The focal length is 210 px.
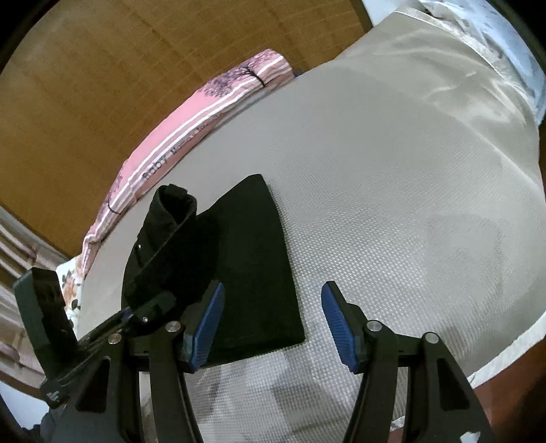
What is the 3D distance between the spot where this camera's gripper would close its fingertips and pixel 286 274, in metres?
0.057

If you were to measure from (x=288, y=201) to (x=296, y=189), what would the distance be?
0.058 ft

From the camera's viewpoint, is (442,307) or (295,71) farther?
(295,71)

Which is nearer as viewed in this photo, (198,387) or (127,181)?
(198,387)

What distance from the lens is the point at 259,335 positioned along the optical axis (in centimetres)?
16.5

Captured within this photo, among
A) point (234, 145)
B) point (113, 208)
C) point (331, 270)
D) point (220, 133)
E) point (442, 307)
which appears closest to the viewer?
point (442, 307)

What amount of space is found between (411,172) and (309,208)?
0.118m

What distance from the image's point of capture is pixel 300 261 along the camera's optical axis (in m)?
0.196

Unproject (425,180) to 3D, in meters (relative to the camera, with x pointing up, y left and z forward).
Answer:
(0.052, -0.152, 0.163)

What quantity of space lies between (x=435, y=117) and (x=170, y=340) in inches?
13.18

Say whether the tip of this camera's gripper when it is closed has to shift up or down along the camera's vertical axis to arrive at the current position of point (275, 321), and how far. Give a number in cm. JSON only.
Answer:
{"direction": "down", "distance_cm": 3.8}

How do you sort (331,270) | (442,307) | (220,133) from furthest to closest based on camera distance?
(220,133)
(331,270)
(442,307)

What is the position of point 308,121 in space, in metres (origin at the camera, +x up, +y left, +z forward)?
(0.177, -0.059, 0.300)

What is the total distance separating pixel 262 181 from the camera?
0.833 ft

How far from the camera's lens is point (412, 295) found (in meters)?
0.130

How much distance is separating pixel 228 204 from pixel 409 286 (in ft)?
0.721

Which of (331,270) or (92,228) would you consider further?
(92,228)

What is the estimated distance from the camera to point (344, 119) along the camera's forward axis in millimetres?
261

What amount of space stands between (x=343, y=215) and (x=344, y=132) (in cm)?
13.2

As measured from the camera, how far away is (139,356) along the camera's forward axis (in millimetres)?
60

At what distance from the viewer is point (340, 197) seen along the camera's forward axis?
20.7 cm

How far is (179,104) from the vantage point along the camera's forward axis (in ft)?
1.735

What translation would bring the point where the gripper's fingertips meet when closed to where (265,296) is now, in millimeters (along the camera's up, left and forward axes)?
(-20, 6, 52)

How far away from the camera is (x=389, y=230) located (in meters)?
0.164

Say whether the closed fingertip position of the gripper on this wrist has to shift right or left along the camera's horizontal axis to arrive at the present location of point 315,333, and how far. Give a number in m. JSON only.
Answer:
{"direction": "right", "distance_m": 0.034}

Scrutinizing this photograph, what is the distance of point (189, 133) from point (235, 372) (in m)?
0.504

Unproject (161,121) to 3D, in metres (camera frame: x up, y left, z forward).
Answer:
(0.364, 0.361, 0.552)
